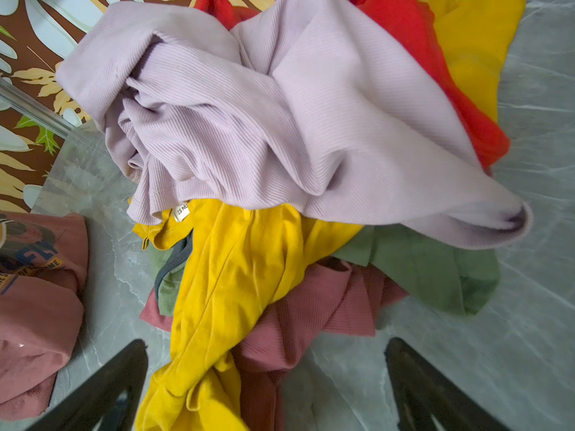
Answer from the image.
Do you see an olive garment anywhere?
yes
